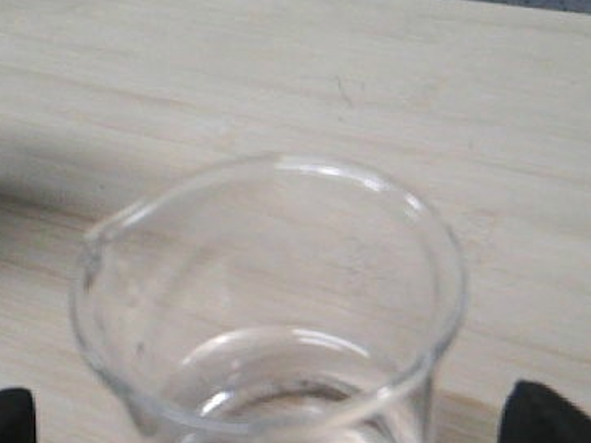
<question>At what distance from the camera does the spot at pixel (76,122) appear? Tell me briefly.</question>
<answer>Around 244 millimetres.</answer>
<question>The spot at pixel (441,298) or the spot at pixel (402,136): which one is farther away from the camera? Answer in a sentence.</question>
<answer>I think the spot at pixel (402,136).</answer>
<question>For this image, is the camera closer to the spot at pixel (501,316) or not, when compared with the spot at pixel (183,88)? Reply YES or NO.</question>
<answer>YES</answer>
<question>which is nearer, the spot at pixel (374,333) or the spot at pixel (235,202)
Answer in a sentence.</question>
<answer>The nearer one is the spot at pixel (235,202).</answer>
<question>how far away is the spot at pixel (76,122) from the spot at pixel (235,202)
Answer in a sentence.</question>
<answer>I'd say 130 millimetres.</answer>
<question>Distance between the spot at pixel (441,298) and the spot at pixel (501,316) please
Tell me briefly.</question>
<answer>Just about 13 millimetres.</answer>
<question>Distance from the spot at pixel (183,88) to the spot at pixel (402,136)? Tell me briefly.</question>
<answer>roughly 76 millimetres</answer>
